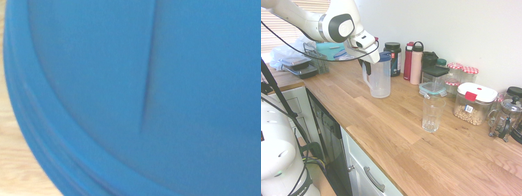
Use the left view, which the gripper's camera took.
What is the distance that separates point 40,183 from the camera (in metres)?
0.31

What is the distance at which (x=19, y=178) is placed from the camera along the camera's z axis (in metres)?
0.32

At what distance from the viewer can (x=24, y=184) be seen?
31.4 cm

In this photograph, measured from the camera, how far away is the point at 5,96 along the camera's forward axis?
343 millimetres

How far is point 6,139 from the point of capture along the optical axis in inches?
12.91
